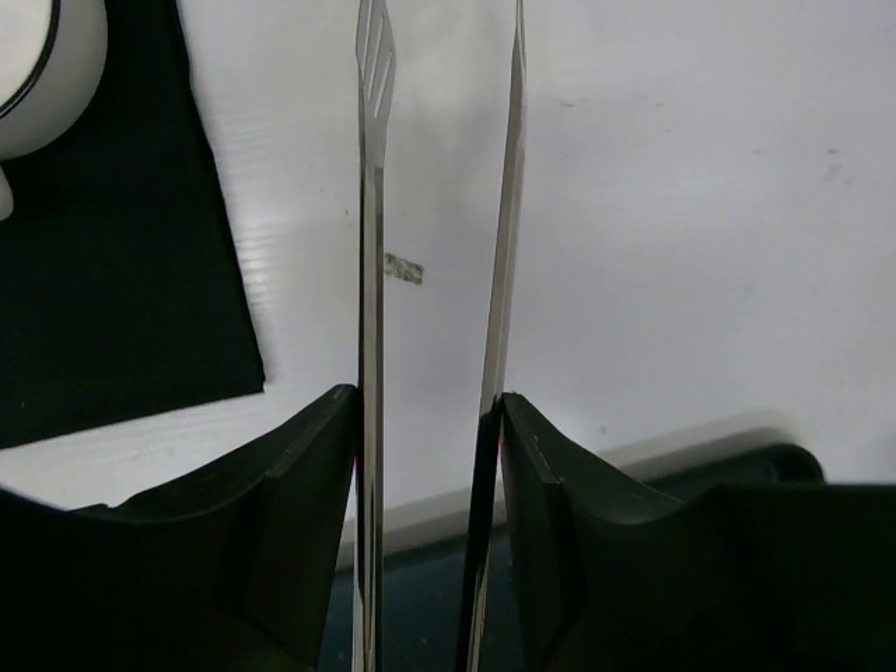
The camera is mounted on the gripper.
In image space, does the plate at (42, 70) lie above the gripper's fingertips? yes
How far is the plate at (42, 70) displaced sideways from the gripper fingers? left: 12.1 cm
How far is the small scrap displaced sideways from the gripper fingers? left: 1.6 cm
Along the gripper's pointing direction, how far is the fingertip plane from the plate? about 8.9 cm
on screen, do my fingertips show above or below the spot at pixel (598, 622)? above
